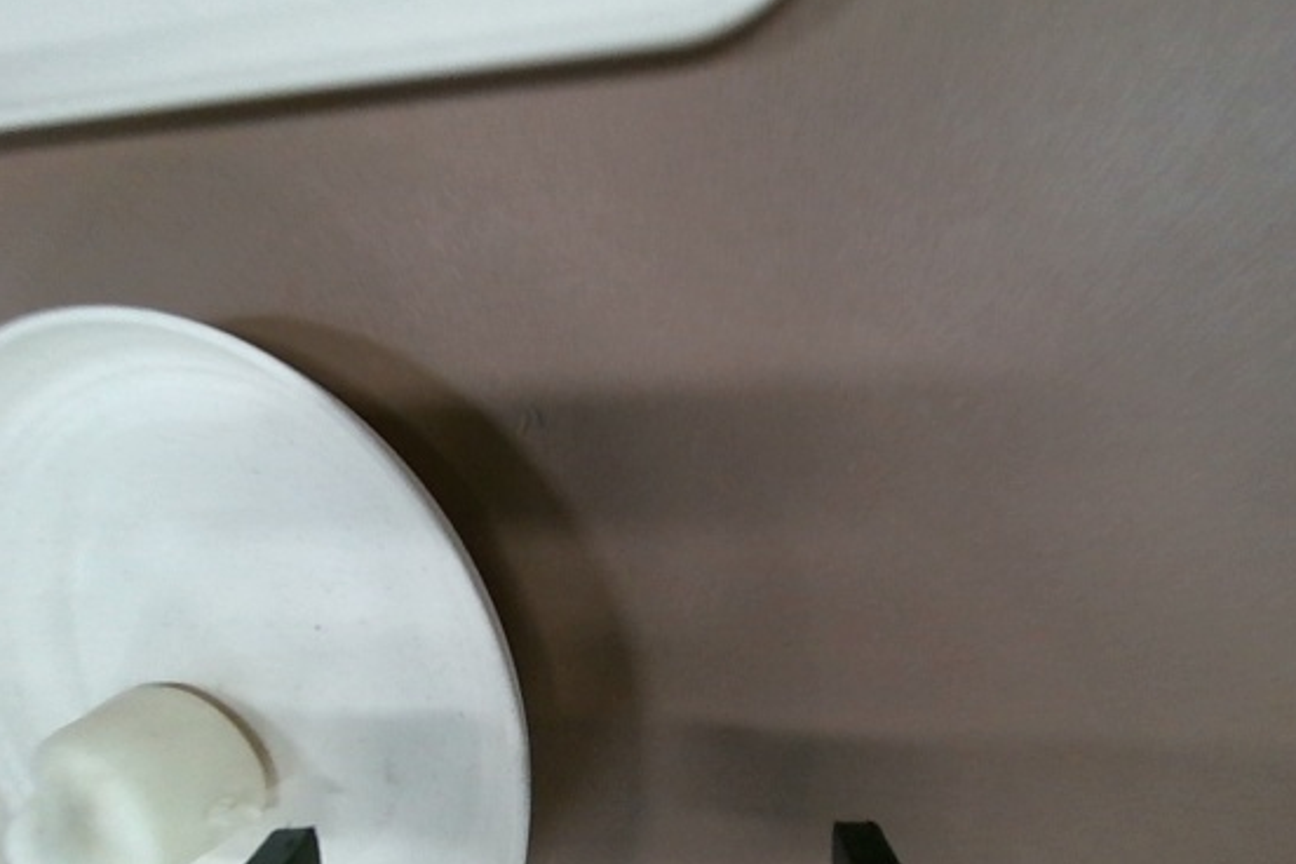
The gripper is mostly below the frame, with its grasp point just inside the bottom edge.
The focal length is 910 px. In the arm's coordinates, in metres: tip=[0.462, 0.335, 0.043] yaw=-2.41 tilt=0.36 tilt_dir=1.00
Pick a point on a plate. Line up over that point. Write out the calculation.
Plate: at (160, 538)
Where the gripper would land: (653, 742)
Offset right in the image ≈ -0.133 m
Offset up in the image ≈ 0.039 m
Image right, in the arm's axes = (cos(yaw), sin(yaw)) = (cos(-2.41), sin(-2.41)) = (-0.744, -0.668)
Image up, in the arm's axes = (-sin(yaw), cos(yaw)) = (0.668, -0.744)
Move = offset right × image right + offset up × image up = -0.133 × (-0.744, -0.668) + 0.039 × (0.668, -0.744) = (0.125, 0.060) m
Target = tip + move = (0.462, 0.335) + (0.125, 0.060) = (0.587, 0.395) m
Length of the move = √(0.125² + 0.060²) = 0.139 m
Lined up before moving (within 0.02 m)? 0.139 ≥ 0.02, so no
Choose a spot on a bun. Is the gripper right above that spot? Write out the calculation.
Bun: at (127, 787)
Where the gripper would land: (653, 742)
Offset right in the image ≈ -0.126 m
Offset up in the image ≈ -0.018 m
Image right, in the arm's axes = (cos(yaw), sin(yaw)) = (cos(-2.41), sin(-2.41)) = (-0.744, -0.668)
Image up, in the arm's axes = (-sin(yaw), cos(yaw)) = (0.668, -0.744)
Move = offset right × image right + offset up × image up = -0.126 × (-0.744, -0.668) + (-0.018) × (0.668, -0.744) = (0.082, 0.098) m
Target = tip + move = (0.462, 0.335) + (0.082, 0.098) = (0.544, 0.433) m
Length of the move = √(0.082² + 0.098²) = 0.128 m
Lined up (within 0.02 m)? 0.128 ≥ 0.02, so no
